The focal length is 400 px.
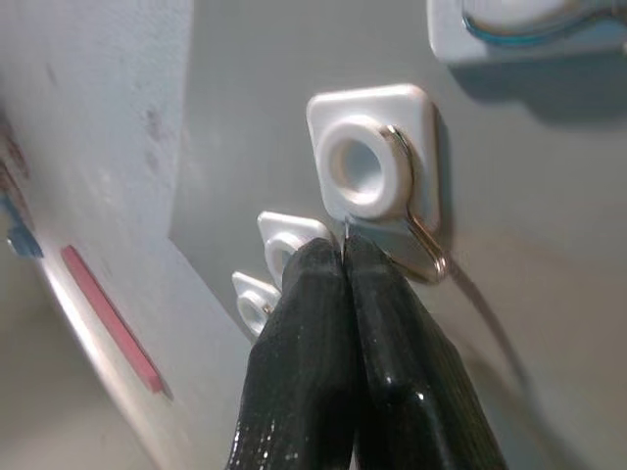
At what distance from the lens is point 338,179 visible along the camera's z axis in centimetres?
12.0

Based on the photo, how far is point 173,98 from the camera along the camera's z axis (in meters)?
0.212

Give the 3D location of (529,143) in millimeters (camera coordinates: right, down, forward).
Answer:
(46, -18, 85)

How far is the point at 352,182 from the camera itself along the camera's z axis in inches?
4.70

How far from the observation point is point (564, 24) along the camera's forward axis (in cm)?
6.5

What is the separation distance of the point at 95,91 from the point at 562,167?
1.069 feet

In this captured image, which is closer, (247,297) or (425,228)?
(425,228)

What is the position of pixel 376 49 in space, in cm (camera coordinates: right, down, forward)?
(1.6, -4.6, 10.1)

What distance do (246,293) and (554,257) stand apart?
0.156 meters

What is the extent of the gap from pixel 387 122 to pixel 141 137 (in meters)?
0.217

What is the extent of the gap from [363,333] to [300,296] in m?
0.013

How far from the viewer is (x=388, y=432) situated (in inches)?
2.24

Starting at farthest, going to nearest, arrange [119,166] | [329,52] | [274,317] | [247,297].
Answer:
[119,166] → [247,297] → [329,52] → [274,317]

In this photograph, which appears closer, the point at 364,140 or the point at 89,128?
the point at 364,140

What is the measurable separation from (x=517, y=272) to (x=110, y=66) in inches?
10.77

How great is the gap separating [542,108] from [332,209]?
0.067 metres

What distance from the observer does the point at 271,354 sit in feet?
0.202

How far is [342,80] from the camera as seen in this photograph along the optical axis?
4.46 inches

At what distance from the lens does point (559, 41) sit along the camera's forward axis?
2.68 inches

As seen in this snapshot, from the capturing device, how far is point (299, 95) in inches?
5.09

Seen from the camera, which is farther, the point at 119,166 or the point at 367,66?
the point at 119,166

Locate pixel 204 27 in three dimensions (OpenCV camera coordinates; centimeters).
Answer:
(-4.4, -8.3, 16.3)

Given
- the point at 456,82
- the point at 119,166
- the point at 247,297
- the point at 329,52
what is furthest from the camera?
the point at 119,166
